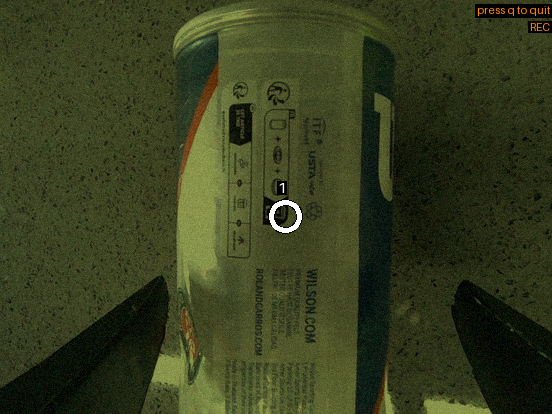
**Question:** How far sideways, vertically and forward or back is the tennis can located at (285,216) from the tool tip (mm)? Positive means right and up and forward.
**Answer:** -6, 27, -4

